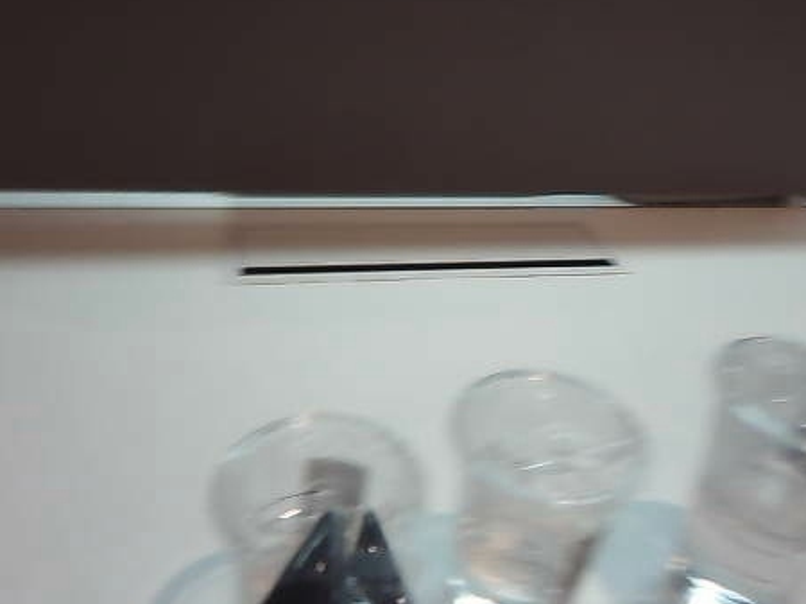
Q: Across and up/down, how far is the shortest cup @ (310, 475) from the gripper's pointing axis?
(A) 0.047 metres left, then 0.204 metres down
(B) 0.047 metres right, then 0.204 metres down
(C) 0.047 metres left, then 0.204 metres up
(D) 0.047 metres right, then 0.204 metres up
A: A
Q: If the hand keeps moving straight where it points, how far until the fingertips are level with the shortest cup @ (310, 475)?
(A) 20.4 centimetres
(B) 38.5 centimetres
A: A
